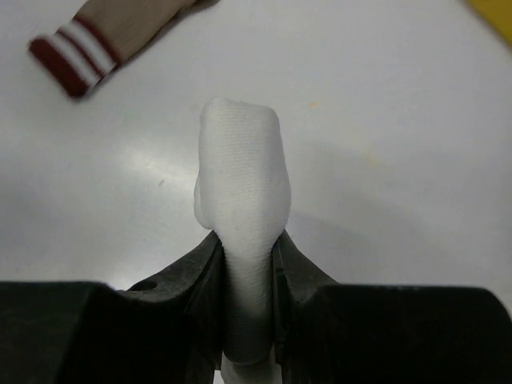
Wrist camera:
Does a 10cm opening suffice to grasp the cuff across its width? Reply YES or NO.
Answer: YES
If you measured from the camera, would the cuff or the sock seen at column 242, row 198 be closer?
Answer: sock
